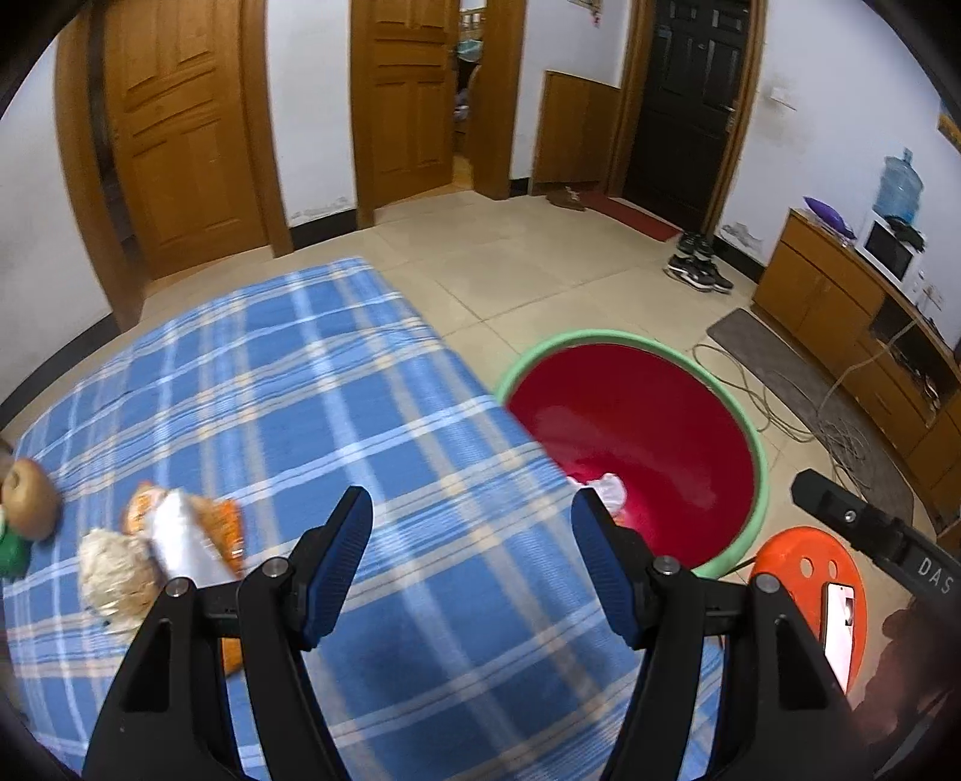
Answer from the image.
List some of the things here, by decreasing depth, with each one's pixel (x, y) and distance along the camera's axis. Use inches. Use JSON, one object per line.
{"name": "black sneaker", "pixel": [687, 244], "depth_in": 70.7}
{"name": "black sneaker", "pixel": [704, 248], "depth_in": 70.6}
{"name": "black sneaker", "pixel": [686, 270], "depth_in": 59.4}
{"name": "black sneaker", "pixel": [721, 284], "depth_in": 59.3}
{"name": "crumpled white plastic bag", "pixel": [611, 491], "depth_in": 17.8}
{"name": "red plastic basin", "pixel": [688, 468], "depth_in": 13.8}
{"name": "orange snack bag", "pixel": [221, 521], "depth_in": 6.7}

